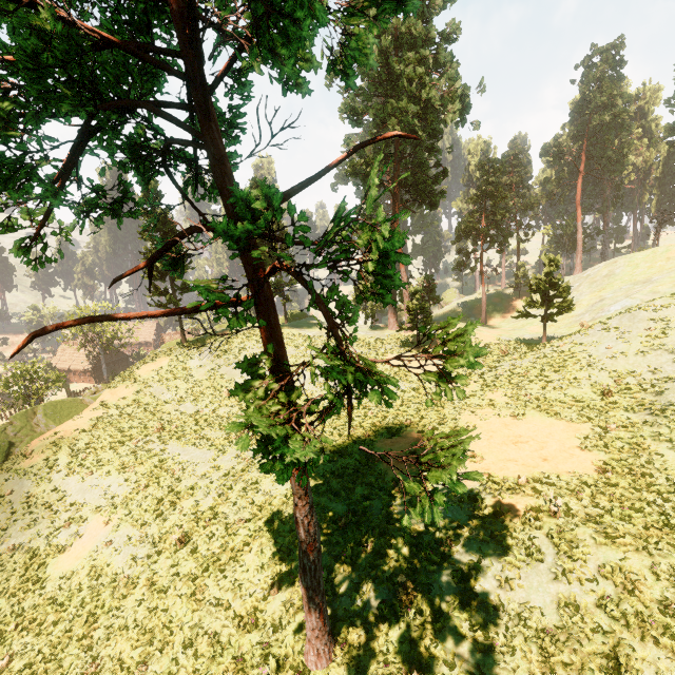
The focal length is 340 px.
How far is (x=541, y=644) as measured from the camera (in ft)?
26.1

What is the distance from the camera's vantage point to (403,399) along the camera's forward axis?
24266 millimetres

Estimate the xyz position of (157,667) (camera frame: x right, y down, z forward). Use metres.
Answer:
(-5.60, 10.26, 10.51)

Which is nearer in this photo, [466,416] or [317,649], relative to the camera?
[317,649]

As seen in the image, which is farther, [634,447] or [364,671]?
[634,447]

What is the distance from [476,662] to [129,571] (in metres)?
13.9

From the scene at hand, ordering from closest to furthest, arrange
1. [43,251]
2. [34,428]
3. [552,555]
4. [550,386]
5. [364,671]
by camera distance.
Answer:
[43,251] → [364,671] → [552,555] → [550,386] → [34,428]

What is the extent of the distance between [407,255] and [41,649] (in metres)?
19.1

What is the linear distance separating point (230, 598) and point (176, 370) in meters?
24.1

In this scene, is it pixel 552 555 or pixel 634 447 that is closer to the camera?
pixel 552 555

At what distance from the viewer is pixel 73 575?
15.2m

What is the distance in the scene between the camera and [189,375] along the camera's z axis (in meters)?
31.8

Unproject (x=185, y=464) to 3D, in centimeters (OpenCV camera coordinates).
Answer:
(-910, 759, 2016)

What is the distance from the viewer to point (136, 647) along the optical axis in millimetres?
11281

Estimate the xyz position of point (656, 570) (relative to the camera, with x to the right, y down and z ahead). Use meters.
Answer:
(7.87, 5.73, 8.32)

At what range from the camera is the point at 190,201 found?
7695mm

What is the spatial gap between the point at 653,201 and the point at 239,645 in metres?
96.3

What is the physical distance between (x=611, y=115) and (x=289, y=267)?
7618 centimetres

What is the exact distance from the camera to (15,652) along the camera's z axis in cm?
1258

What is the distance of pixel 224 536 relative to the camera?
14.1m

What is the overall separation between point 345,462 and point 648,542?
10819 millimetres

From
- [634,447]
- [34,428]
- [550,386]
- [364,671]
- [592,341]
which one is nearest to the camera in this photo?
[364,671]

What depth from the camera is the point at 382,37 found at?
100ft
